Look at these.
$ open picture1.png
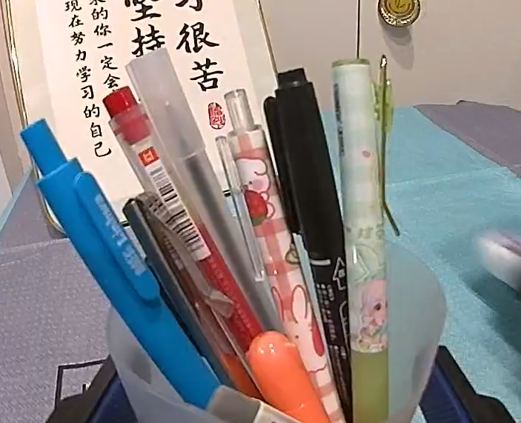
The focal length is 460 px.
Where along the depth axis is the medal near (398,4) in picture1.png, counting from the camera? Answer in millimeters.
603

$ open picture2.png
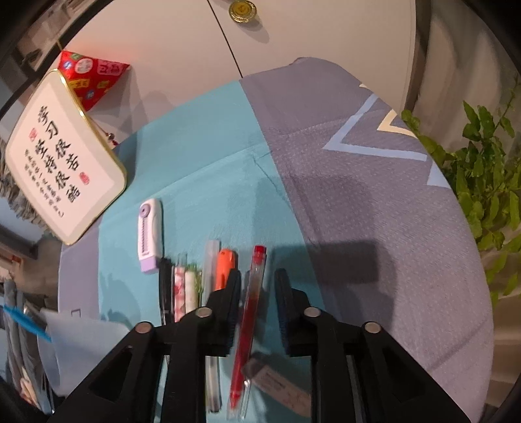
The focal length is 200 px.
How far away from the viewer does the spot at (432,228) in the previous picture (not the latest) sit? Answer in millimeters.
288

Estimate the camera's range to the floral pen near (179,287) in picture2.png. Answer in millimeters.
148

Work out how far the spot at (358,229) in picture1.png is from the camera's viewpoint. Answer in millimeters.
96

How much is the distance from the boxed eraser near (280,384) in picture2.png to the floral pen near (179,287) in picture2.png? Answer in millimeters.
107

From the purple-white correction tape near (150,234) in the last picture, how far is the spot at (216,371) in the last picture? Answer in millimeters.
132

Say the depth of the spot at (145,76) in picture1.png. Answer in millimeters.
105

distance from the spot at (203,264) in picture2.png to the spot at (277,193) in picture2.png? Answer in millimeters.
85

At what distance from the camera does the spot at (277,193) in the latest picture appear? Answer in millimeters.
165

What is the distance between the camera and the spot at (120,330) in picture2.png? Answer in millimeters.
153

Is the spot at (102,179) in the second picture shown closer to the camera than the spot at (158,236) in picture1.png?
no

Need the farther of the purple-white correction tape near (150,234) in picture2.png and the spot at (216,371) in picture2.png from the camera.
purple-white correction tape near (150,234) in picture2.png

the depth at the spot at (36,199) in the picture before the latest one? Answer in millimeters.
345

